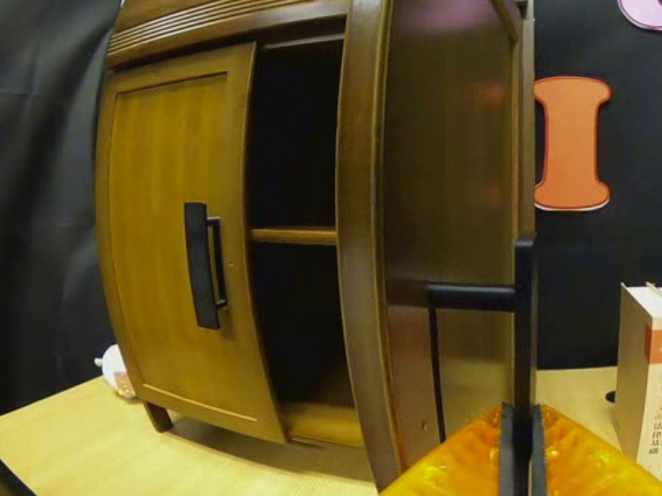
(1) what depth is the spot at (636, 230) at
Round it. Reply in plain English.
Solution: The estimated depth of the spot at (636, 230) from the camera is 61 cm.
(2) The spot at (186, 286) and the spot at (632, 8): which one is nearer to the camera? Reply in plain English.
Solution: In this photo, of the spot at (186, 286) and the spot at (632, 8), the one closer to the camera is the spot at (186, 286).
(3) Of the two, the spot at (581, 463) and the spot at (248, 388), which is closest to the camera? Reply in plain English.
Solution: Weighing the spot at (581, 463) against the spot at (248, 388) for camera distance, the nearer is the spot at (581, 463).
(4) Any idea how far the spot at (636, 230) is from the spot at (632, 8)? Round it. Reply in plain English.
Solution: The spot at (636, 230) and the spot at (632, 8) sit about 50 cm from each other.
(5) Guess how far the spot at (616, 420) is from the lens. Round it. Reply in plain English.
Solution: The spot at (616, 420) is at a depth of 44 cm.
